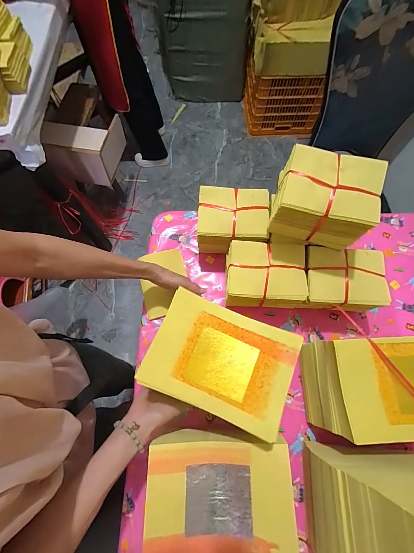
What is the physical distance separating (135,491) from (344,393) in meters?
0.451

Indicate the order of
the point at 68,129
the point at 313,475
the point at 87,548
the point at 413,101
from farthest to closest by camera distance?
the point at 68,129, the point at 413,101, the point at 87,548, the point at 313,475

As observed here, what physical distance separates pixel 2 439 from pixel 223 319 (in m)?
0.311

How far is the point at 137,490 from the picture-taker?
503 millimetres

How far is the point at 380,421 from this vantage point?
15.85 inches

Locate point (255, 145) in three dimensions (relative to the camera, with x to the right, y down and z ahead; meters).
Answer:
(0.328, -0.879, 1.671)

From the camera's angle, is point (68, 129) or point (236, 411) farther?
point (68, 129)

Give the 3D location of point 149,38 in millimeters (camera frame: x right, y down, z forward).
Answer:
(-454, -1878, 1967)

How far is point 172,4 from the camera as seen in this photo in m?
1.313

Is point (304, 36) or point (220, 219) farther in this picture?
point (304, 36)

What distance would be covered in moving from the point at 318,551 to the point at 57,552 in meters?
0.379

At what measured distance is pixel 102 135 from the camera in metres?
1.132

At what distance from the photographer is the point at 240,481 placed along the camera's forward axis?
0.402m

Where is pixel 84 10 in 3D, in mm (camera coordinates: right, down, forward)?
(-505, -1090, 1025)

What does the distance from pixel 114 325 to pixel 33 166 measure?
811mm

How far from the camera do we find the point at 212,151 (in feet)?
5.364

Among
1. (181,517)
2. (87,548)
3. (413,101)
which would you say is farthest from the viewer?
(413,101)

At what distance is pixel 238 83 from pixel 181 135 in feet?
1.617

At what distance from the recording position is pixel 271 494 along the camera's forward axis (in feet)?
1.269

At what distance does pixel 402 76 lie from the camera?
32.20 inches

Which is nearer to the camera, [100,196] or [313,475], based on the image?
[313,475]

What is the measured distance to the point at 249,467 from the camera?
406 mm

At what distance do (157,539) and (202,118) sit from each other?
204.3cm
